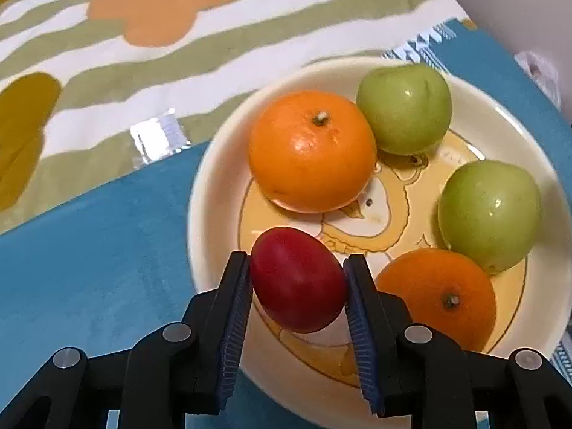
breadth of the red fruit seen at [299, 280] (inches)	1
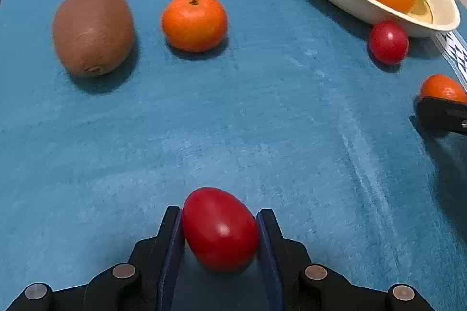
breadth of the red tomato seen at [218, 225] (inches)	1
